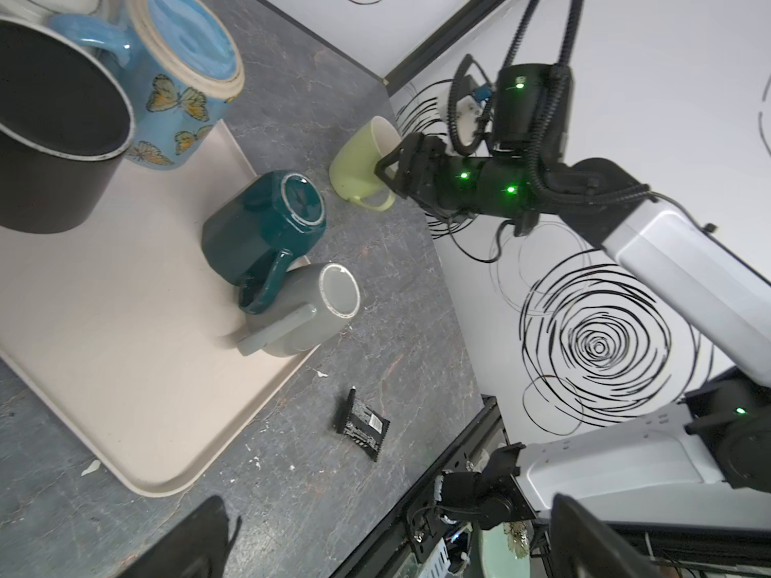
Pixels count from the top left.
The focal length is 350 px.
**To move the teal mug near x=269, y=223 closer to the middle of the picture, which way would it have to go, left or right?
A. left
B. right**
B

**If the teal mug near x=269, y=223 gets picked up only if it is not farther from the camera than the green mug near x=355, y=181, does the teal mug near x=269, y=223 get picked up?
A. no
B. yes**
B

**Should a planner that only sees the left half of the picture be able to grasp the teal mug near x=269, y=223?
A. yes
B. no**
A

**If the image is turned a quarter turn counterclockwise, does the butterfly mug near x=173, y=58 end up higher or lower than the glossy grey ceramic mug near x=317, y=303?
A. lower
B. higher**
A

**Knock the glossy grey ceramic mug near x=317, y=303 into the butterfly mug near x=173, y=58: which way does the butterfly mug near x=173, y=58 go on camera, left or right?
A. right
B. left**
B

